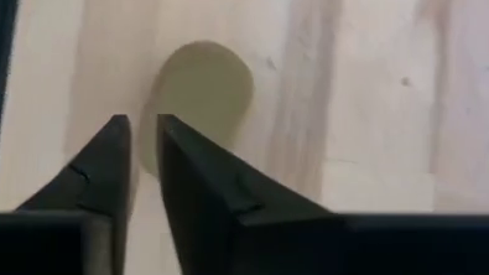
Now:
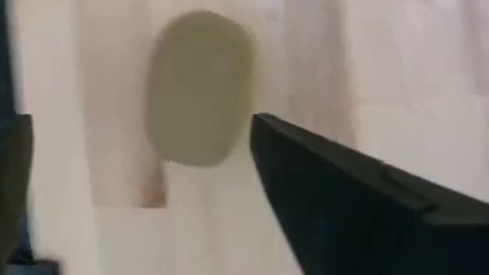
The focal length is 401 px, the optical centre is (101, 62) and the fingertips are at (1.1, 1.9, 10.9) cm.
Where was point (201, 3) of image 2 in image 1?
[211, 35]
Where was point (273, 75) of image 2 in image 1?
[260, 119]
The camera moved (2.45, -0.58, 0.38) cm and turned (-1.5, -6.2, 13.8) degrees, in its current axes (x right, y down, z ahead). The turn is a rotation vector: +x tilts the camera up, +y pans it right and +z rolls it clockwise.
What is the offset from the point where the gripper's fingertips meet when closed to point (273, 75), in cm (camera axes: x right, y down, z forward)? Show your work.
In image 1: (260, 119)
Lens distortion: small
With the camera's turn undone = (260, 119) rotated by (1.5, 6.2, -13.8) degrees = (320, 64)
Parallax in x = 320 - 273 = 47 px
Pixels from centre = 320 - 101 = 219 px
Depth = (focal length · move right - pixels from centre · move ahead) / parallax = (401 · 2.45 - 219 · 0.38) / 47 = (982.45 - 83.22) / 47 = 899.23 / 47 = 19.1 cm
Right of the camera = (x - centre x) · depth / focal length = (273 - 101) · 19.1 / 401 = 8.2 cm
Down from the camera = (y - centre y) · depth / focal length = (75 - 62) · 19.1 / 401 = 0.6 cm
From the fingertips = (right, down, depth) - fingertips = (8.2, 0.6, 19.1) - (1.1, 1.9, 10.9) = (7.1, -1.3, 8.2) cm
Would closing now pinch that exact spot? no
